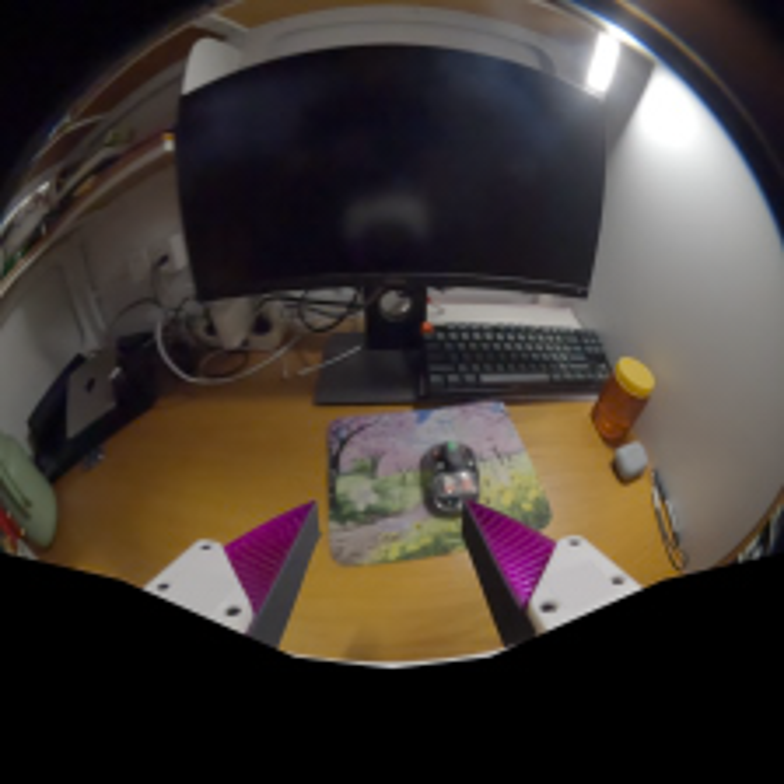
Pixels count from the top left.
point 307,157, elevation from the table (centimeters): 34.5
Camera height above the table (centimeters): 33.6
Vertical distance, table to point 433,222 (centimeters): 26.1
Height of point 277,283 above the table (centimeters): 19.2
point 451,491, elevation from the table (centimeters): 2.6
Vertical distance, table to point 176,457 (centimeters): 0.0
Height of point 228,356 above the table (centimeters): 0.0
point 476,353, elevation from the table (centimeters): 6.1
